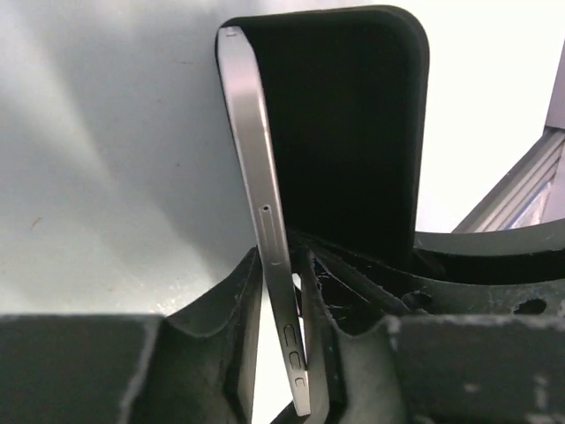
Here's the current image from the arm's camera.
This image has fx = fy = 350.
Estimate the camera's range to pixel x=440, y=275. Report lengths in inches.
5.3 in
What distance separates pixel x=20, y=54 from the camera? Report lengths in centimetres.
9.7 cm
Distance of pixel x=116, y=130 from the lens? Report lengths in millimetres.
119 mm
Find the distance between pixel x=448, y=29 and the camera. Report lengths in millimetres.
215 mm
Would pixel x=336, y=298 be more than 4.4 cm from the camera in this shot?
Yes
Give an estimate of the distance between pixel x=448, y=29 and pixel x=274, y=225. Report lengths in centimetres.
19.7 cm
